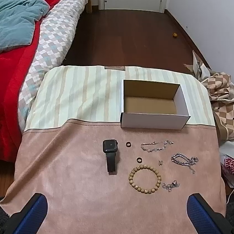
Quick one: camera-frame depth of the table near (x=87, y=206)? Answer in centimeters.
34.7 cm.
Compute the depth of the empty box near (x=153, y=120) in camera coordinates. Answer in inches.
It's 17.2 in away.
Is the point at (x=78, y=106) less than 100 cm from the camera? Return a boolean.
True
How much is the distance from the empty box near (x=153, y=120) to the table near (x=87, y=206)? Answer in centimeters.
Just about 27.0 cm.
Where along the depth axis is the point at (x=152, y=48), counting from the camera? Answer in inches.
Close to 59.3 in.
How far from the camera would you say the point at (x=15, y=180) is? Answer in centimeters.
Roughly 34.5 cm from the viewpoint.
